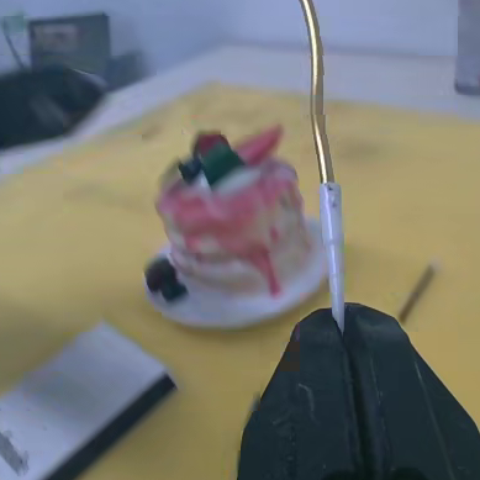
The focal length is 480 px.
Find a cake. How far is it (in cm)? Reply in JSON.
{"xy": [230, 204], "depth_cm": 24.8}
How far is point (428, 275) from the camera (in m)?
0.276
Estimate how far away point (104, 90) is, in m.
0.181
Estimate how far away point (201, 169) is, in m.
0.255
